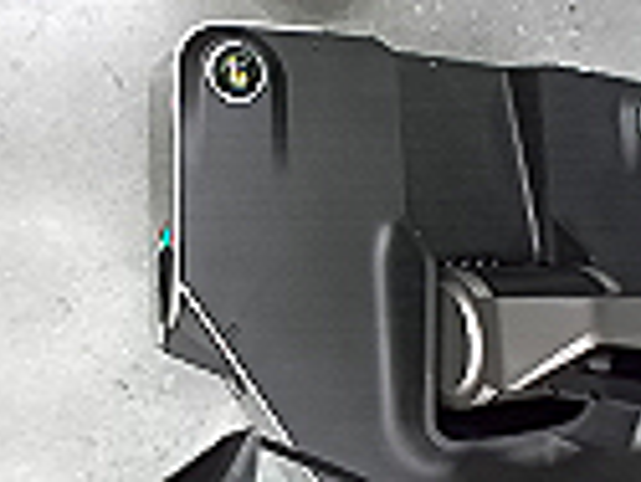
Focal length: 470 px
Is distance camera to the point at (74, 397) smaller than 10 in? Return a boolean.
Answer: false
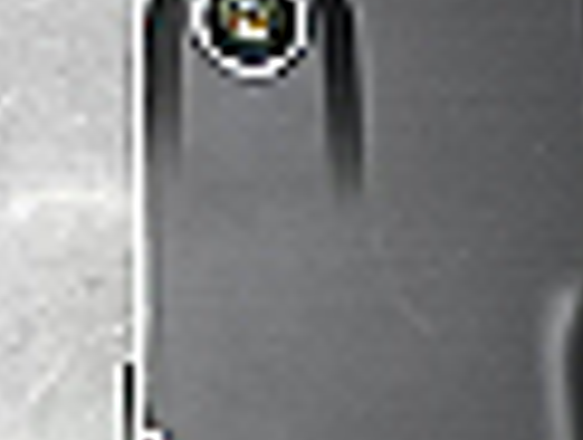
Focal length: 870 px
Is distance camera to the point at (320, 349) smaller than 10 in? Return a boolean.
Answer: false
